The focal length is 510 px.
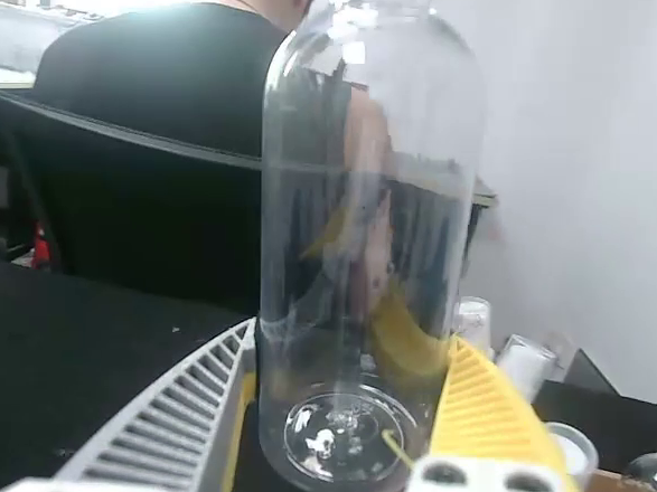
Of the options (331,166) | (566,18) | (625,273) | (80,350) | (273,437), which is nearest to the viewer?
(331,166)

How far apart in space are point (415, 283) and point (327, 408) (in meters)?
0.034

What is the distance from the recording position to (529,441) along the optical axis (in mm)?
91

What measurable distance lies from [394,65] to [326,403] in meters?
0.069

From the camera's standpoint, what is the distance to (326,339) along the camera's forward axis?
104 mm

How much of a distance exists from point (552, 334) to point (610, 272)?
0.322m

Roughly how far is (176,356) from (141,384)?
46mm

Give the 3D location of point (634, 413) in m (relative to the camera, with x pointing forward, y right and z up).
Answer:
(0.497, 0.293, -0.160)

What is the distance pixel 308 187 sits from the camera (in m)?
0.091

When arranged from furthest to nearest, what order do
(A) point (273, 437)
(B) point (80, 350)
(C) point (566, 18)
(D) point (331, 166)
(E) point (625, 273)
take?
1. (C) point (566, 18)
2. (E) point (625, 273)
3. (B) point (80, 350)
4. (A) point (273, 437)
5. (D) point (331, 166)

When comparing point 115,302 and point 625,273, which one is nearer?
point 115,302

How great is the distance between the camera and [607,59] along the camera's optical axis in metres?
1.567

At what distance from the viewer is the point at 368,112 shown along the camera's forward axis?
8.4 cm

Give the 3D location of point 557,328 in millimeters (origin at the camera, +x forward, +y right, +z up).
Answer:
(1626, 721, -258)

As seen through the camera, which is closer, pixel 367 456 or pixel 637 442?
pixel 367 456

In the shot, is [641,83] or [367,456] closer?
[367,456]

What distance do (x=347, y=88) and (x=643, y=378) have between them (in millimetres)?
1384

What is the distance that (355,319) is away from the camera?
10.0cm

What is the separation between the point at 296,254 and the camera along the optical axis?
0.098 metres

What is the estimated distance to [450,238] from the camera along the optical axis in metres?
0.097

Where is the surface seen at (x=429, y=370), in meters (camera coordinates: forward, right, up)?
(0.107, 0.021, -0.026)

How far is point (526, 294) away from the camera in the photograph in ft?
5.774

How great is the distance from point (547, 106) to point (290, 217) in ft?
6.081
